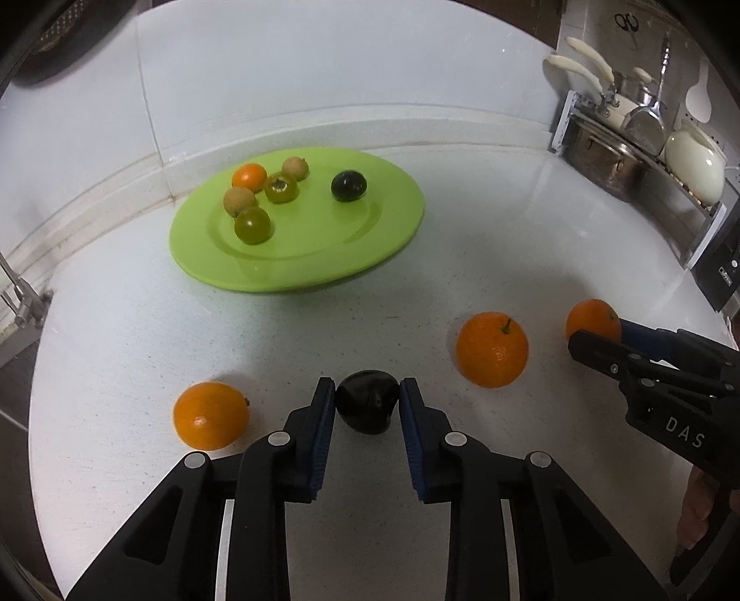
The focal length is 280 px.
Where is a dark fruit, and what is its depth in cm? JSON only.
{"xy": [366, 397], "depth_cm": 10.9}
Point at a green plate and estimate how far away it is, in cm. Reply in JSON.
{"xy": [322, 241], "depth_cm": 20.5}
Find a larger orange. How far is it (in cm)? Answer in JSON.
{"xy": [491, 349], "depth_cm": 12.5}
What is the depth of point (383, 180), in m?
0.249
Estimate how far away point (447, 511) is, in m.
0.105
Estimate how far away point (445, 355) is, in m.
0.157
